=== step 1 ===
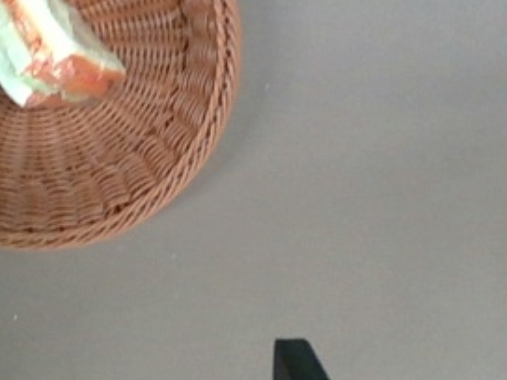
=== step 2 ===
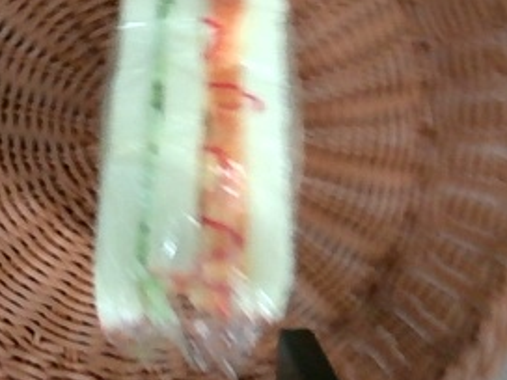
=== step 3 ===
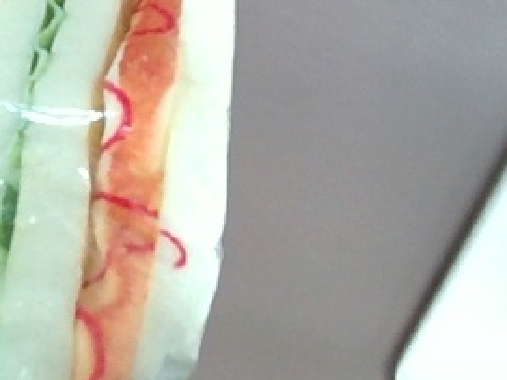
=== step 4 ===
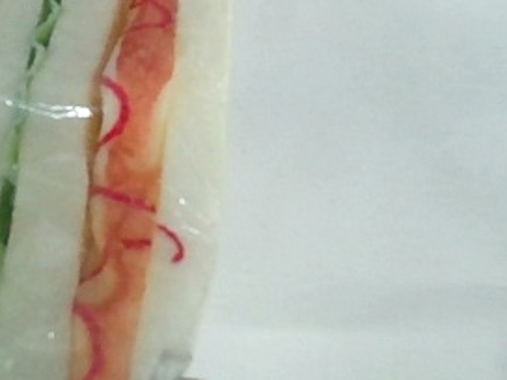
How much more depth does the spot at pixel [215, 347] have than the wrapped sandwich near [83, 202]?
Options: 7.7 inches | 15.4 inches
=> 7.7 inches
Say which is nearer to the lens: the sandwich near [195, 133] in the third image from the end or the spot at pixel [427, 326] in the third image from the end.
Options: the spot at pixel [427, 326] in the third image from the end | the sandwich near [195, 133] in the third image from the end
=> the sandwich near [195, 133] in the third image from the end
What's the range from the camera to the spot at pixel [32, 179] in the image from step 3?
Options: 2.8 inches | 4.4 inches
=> 4.4 inches
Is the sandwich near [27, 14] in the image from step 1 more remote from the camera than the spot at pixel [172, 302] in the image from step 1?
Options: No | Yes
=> No
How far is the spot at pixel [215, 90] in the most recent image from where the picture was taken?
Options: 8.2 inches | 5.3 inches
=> 5.3 inches
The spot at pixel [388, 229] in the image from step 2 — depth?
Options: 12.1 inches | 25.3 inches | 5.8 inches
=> 12.1 inches
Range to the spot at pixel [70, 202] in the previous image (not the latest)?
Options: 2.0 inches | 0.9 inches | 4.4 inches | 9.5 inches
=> 4.4 inches
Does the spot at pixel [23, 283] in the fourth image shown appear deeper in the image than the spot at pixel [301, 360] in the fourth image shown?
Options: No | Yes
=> No
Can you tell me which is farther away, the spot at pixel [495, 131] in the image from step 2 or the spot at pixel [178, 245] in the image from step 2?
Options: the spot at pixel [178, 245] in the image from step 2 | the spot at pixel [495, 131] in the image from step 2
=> the spot at pixel [495, 131] in the image from step 2
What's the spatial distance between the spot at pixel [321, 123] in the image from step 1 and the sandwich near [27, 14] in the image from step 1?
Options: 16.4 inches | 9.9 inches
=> 9.9 inches
